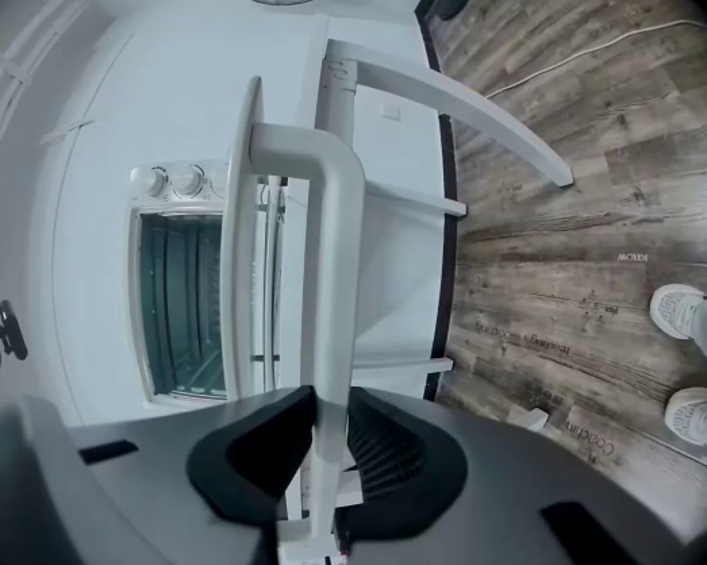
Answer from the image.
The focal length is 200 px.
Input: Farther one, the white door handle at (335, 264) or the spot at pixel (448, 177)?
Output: The spot at pixel (448, 177), by depth.
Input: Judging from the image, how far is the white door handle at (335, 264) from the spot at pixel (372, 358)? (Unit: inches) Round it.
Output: roughly 34 in
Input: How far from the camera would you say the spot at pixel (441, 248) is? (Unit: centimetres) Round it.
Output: 93 cm.
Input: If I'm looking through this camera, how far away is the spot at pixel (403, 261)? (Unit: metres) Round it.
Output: I'd say 0.88 m.
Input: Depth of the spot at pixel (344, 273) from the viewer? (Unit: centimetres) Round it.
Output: 9 cm, roughly.
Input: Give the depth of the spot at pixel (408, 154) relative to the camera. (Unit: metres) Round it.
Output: 0.85 m or so.
